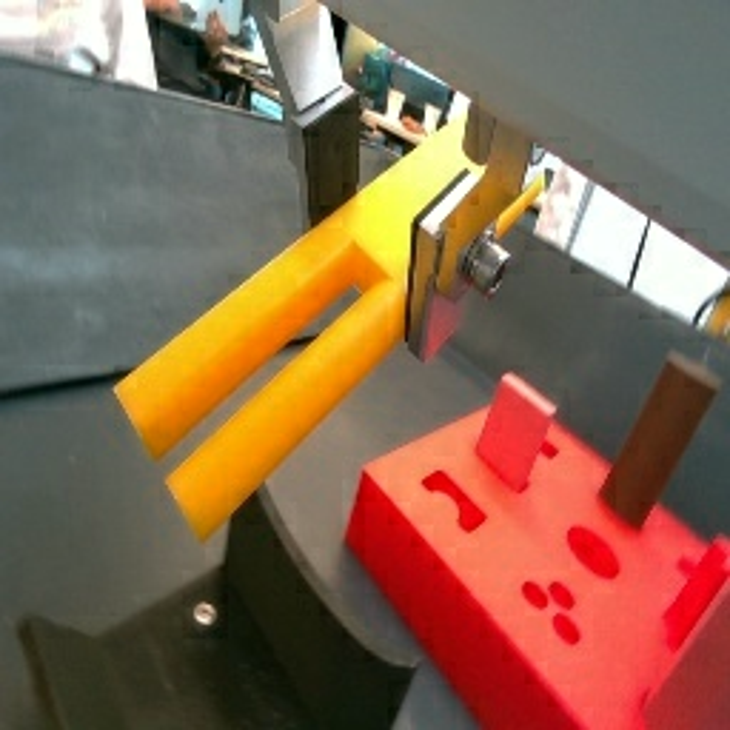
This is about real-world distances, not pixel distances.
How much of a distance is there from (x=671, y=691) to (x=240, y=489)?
222 millimetres

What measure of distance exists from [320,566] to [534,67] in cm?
26.8

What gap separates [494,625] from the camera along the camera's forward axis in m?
0.235

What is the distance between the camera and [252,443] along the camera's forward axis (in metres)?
0.108

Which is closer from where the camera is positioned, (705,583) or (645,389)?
(705,583)

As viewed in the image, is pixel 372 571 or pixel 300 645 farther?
pixel 372 571

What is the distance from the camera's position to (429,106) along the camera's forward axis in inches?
104.94

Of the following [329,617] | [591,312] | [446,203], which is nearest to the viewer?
[446,203]

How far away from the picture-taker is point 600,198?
55.9 centimetres

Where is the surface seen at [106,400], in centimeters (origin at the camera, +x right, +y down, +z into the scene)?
(-19.0, 2.1, 33.7)

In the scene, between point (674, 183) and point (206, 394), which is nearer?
point (674, 183)

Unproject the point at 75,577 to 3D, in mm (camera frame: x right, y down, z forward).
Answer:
(-150, 86, 236)

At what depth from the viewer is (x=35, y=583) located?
0.228 m

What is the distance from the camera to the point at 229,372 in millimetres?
119

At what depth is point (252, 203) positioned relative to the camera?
0.484 m

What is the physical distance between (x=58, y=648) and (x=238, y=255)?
1.060ft

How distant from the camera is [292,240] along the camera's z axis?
0.512m

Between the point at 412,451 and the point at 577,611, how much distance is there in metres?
0.125

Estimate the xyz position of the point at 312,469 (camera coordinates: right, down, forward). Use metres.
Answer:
(-0.035, 0.062, 0.356)

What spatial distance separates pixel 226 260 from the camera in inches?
17.55

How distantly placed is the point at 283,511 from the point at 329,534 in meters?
0.034

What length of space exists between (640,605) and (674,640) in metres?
0.021

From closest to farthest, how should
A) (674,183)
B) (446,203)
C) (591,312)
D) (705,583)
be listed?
1. (674,183)
2. (446,203)
3. (705,583)
4. (591,312)
